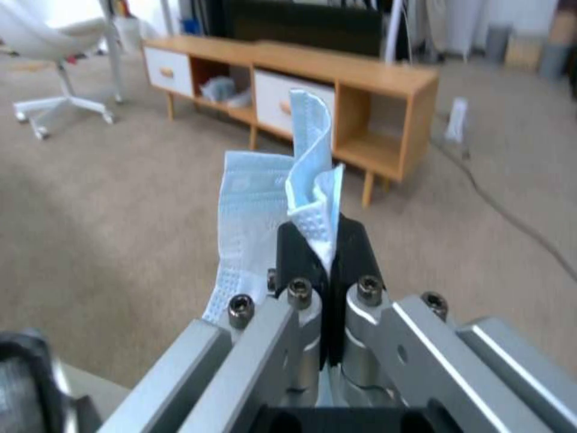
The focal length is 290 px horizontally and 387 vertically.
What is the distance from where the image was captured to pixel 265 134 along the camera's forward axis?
179.4cm

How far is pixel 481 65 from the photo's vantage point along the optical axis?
10.145ft

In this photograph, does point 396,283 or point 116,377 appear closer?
point 116,377

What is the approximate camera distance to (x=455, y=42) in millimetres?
3290

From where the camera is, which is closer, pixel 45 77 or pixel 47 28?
pixel 47 28

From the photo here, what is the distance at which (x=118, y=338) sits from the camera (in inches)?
32.10

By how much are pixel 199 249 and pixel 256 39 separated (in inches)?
45.01

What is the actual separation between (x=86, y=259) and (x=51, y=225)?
293mm

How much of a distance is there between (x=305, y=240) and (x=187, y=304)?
0.87m

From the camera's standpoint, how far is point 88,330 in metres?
0.84

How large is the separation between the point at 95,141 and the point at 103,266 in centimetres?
103.3

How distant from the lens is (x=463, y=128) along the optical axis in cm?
170.9

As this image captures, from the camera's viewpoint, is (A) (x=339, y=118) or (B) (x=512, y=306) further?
(A) (x=339, y=118)

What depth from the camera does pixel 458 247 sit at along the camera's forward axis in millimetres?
1076

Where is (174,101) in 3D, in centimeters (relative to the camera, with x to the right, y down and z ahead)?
(-89.3, -67.7, 226.4)

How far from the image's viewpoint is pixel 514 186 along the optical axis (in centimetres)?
137.4

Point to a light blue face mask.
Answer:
(283, 186)

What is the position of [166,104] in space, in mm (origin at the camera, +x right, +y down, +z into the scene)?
(-941, -647, 2221)
